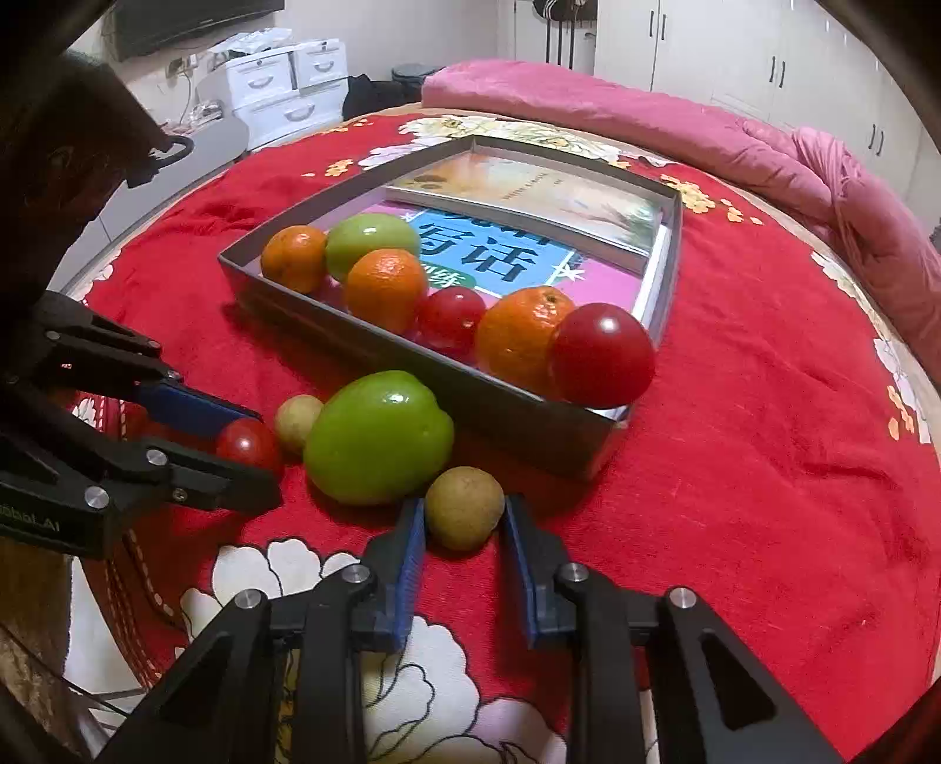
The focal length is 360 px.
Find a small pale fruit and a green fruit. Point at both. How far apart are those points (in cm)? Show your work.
Small pale fruit: pixel (465, 497), depth ≈ 10.6 cm
Green fruit: pixel (380, 439), depth ≈ 10.5 cm
Offset in the image plane ≈ 3.1 cm
Depth offset = 10.6 − 10.5 = 0.1 cm
Total distance = √(offset in the image plane² + depth offset²) = √(3.1² + 0.1²) = 3.1 cm
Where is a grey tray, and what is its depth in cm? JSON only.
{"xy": [563, 439], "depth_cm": 10.8}
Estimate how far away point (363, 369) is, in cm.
14.4
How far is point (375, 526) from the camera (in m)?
0.117
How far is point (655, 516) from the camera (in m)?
0.108
